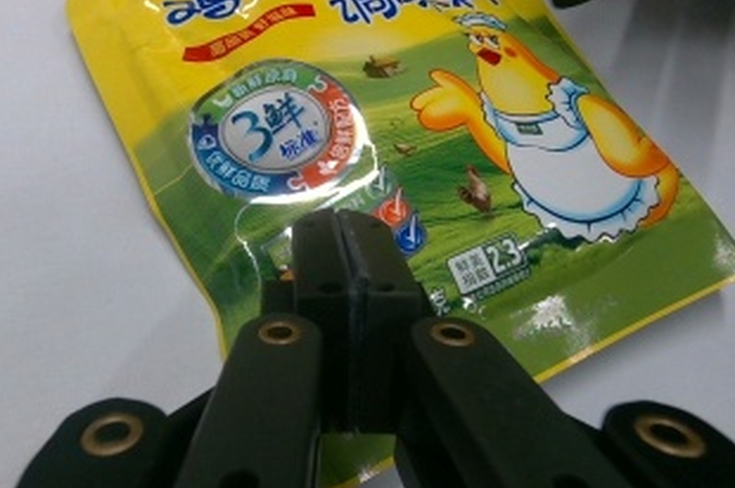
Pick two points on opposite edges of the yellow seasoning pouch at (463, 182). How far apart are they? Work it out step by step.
Real span: about 14.0 cm
Edge pixels: (141, 182), (686, 182)
Span in the image = 686 - 141 = 545 px
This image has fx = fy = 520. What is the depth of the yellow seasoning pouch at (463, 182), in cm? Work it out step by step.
Depth = focal length * real span / span in the image = 520 * 14.0 / 545 = 13.4 cm
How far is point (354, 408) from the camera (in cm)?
8.2
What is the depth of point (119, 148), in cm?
14.1
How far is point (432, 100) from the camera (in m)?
0.129
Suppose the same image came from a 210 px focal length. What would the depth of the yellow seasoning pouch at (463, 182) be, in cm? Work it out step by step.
Depth = focal length * real span / span in the image = 210 * 14.0 / 545 = 5.4 cm
